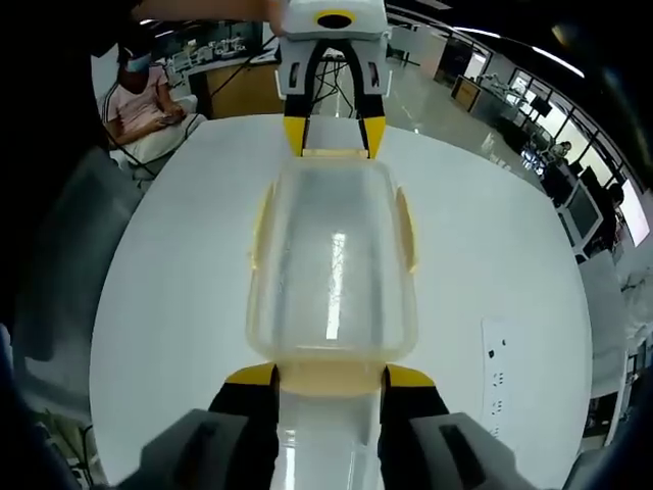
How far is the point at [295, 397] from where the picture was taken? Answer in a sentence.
From the viewpoint of this photo, the point at [295, 397] is 180mm away.
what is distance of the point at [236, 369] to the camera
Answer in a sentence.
In this image, the depth of the point at [236, 369] is roughly 186mm.
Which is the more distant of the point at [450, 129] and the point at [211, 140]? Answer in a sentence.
Seen from the camera, of the point at [450, 129] and the point at [211, 140] the further one is the point at [450, 129].
